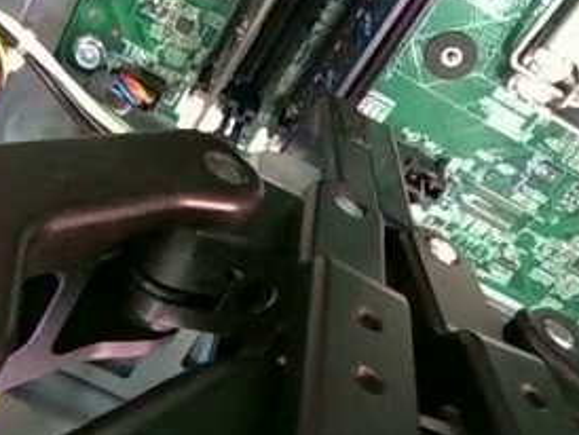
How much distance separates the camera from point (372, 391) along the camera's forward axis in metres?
0.09

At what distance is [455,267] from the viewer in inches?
5.15

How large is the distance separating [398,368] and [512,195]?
0.13m

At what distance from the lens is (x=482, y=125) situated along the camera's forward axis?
20.3cm

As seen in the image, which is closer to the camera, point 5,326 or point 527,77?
point 5,326

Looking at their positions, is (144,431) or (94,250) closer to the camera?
(144,431)

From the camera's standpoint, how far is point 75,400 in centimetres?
27.1

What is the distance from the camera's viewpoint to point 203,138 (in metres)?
0.12

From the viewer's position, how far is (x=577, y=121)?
198mm

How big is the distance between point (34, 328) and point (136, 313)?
0.02 m

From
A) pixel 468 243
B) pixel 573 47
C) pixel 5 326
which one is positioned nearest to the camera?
pixel 5 326

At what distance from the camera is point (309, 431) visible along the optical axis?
0.245 ft

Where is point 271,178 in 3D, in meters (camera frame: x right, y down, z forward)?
(-0.003, -0.006, 0.132)

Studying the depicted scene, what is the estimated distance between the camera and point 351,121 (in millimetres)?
161

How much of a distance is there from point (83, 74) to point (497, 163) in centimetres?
10.4

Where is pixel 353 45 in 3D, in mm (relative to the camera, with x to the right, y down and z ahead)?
(14, -39, 187)

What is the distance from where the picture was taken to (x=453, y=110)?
0.20 m

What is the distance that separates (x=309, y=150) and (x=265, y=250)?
0.04m

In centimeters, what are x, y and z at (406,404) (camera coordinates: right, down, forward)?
(1.2, 1.9, 8.5)

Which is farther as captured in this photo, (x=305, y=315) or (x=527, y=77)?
(x=527, y=77)

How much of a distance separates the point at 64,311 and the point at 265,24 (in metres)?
0.10

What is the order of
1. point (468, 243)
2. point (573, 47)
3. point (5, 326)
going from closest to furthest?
point (5, 326), point (573, 47), point (468, 243)

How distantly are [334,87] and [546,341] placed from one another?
0.296 ft
